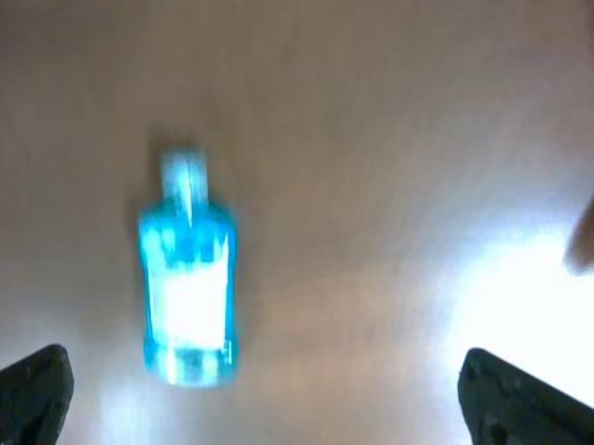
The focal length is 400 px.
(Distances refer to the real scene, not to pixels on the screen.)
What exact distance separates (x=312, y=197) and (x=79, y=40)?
21.4 centimetres

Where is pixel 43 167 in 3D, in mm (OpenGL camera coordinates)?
(-212, 46, -318)

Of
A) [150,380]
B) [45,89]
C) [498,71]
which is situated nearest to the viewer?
[498,71]

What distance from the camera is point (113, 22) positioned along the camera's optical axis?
286 millimetres

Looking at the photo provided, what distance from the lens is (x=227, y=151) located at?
303mm

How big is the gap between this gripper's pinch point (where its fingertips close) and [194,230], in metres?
0.22

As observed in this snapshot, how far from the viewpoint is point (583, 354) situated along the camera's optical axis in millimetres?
320

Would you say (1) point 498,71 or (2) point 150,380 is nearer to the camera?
(1) point 498,71

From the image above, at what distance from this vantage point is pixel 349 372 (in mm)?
341

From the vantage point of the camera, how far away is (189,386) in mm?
358

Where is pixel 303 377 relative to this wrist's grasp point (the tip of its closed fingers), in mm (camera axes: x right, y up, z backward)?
(13, -99, -251)

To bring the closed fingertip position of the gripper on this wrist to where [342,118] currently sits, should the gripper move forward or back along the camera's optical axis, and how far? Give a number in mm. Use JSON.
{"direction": "forward", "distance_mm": 197}

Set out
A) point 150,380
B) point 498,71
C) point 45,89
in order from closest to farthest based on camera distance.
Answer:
point 498,71 → point 45,89 → point 150,380

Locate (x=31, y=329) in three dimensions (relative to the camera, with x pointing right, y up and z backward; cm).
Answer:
(-25.1, -10.1, -35.8)

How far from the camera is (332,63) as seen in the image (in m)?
0.28

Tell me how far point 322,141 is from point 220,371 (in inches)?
8.43

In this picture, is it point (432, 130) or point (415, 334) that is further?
point (415, 334)

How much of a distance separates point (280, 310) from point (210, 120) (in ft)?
0.53

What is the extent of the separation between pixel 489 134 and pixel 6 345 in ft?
1.50

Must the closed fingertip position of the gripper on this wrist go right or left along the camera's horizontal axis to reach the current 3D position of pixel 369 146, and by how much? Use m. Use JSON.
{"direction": "right", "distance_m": 0.060}

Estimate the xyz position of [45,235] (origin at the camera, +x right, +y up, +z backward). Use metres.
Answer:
(-0.221, -0.011, -0.333)

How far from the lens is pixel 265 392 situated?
35.3 centimetres

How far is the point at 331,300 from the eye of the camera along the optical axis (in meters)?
0.33

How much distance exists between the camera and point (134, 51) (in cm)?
29.0

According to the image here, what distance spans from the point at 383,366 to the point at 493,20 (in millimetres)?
265

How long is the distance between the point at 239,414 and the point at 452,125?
30.0 cm

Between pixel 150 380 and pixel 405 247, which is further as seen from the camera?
pixel 150 380
